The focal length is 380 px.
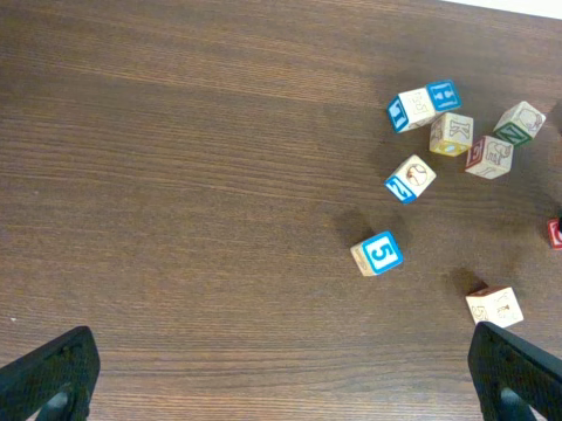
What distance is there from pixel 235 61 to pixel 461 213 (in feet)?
0.910

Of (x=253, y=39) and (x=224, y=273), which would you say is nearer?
(x=224, y=273)

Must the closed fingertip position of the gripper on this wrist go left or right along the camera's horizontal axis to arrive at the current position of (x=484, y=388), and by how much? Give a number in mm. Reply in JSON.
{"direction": "right", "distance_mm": 48}

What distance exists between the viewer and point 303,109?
38.6 cm

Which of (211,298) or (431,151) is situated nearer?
(211,298)

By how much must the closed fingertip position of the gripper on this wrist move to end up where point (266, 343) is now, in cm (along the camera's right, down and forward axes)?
(-1.3, 8.2, 23.7)

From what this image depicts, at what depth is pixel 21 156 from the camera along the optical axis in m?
0.341

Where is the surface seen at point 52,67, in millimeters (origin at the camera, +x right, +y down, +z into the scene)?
(-218, -137, 363)

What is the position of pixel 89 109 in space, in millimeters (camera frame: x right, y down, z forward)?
(-180, -95, 358)

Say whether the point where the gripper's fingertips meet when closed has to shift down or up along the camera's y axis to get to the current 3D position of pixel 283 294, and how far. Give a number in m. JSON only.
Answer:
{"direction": "down", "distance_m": 0.042}

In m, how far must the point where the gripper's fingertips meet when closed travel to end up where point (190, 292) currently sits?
0.254

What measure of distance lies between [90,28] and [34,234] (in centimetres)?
20.8

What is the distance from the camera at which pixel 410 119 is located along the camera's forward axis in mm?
364

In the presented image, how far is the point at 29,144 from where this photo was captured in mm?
344

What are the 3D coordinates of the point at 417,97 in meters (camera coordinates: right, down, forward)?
(0.134, -0.111, 0.370)

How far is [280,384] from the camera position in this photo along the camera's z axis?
326mm

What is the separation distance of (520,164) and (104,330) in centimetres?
44.2

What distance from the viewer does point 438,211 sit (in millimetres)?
380

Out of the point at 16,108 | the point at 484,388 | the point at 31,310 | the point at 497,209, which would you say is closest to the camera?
the point at 484,388

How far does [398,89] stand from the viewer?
0.405 meters

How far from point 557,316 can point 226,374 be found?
1.075ft

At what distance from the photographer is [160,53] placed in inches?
14.95

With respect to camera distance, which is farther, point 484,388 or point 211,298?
point 211,298

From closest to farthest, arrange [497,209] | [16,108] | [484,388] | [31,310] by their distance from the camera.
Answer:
1. [484,388]
2. [31,310]
3. [16,108]
4. [497,209]

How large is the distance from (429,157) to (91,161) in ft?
1.079

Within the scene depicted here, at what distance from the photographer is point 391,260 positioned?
33.1 cm

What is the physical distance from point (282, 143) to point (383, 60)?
0.495ft
